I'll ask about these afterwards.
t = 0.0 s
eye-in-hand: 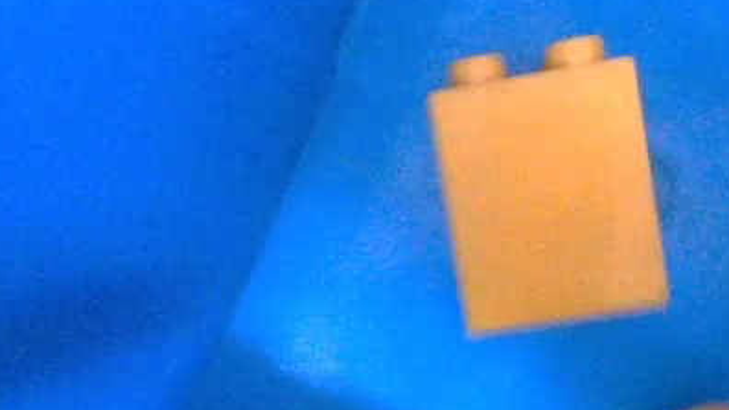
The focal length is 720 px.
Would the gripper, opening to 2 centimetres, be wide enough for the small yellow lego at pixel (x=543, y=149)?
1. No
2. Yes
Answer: 1
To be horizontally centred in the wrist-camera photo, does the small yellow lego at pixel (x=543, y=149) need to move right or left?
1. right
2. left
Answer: 2
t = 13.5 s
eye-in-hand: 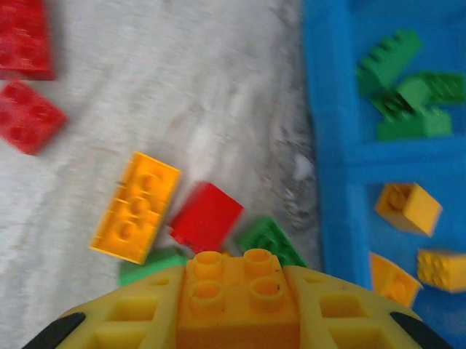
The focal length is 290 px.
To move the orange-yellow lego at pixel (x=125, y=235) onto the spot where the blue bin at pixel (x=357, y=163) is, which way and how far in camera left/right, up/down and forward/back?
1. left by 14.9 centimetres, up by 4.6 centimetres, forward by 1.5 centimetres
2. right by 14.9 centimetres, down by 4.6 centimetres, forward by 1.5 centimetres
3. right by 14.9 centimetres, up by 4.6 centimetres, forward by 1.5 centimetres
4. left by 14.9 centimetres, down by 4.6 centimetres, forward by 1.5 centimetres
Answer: 3
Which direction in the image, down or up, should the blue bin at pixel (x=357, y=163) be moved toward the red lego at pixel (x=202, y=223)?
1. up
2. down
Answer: 2
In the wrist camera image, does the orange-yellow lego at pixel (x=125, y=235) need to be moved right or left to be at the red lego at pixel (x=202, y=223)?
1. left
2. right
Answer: 2
